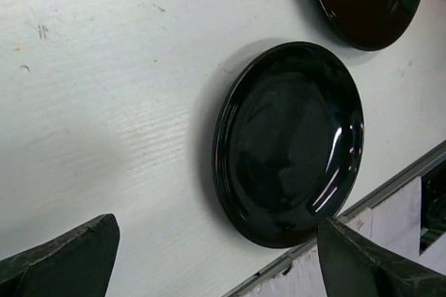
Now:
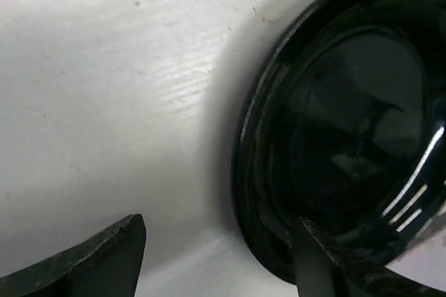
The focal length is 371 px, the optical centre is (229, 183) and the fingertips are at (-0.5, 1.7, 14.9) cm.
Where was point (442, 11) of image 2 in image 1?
[324, 64]
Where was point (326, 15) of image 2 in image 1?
[260, 68]
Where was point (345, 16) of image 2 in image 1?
[271, 69]
